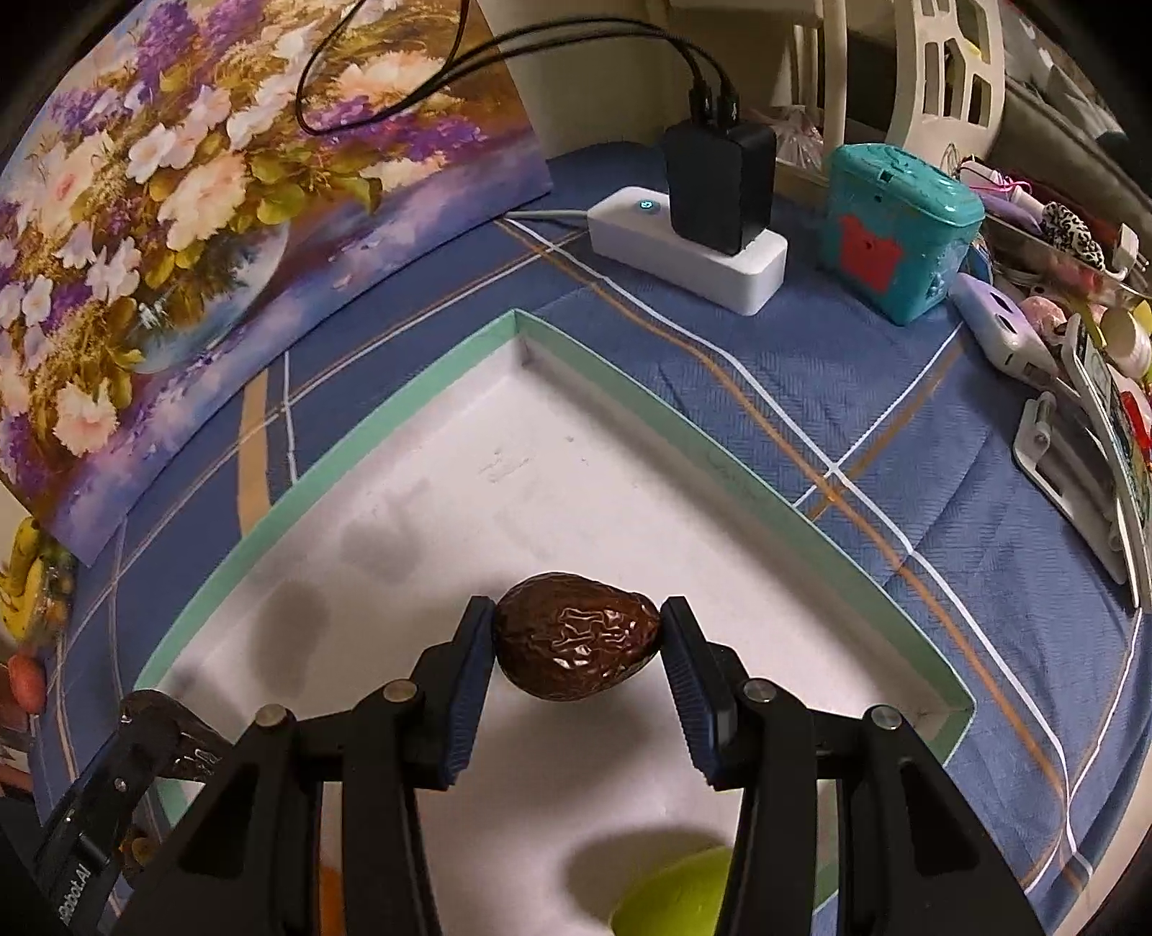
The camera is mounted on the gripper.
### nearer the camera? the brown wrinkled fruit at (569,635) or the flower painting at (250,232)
the brown wrinkled fruit

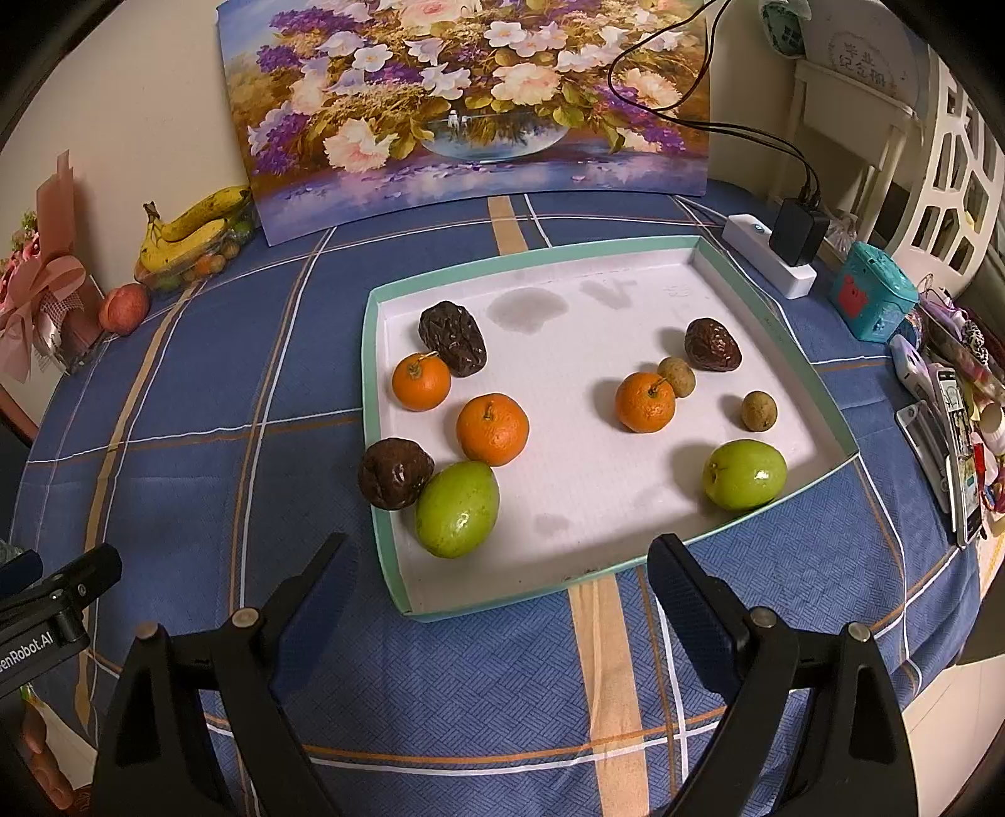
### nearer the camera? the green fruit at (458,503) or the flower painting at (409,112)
the green fruit

